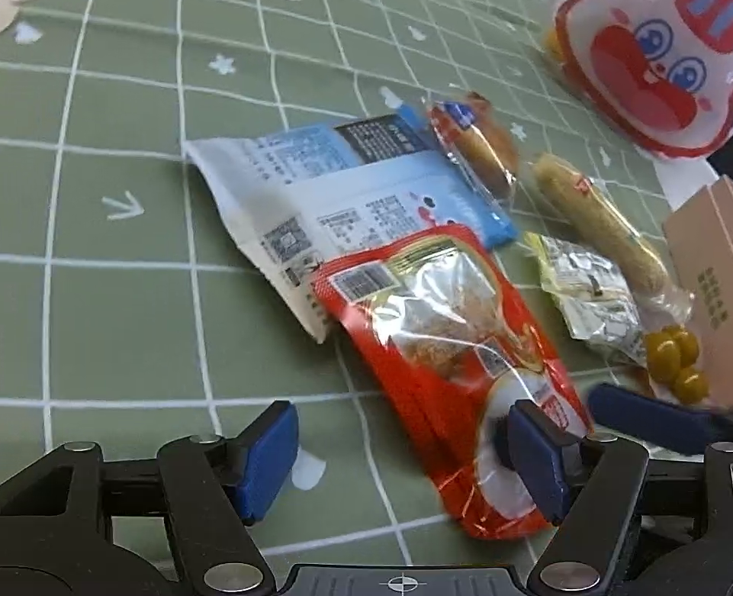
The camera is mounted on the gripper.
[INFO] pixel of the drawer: not in frame
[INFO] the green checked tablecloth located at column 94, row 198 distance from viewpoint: 18 centimetres
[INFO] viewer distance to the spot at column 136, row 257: 18 centimetres
